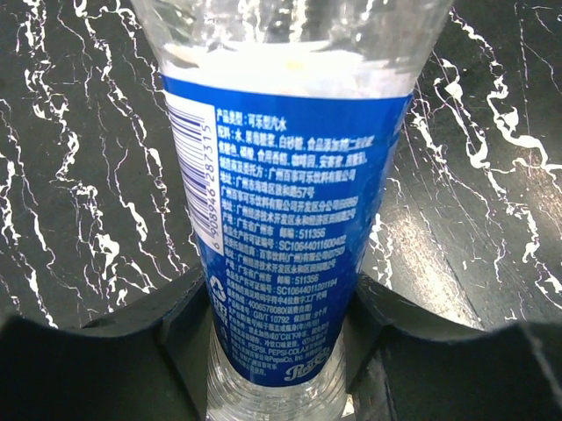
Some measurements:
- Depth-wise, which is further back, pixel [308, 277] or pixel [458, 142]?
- pixel [458, 142]
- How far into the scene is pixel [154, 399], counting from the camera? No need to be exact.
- about 0.07 m
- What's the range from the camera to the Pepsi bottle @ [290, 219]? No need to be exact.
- about 0.07 m
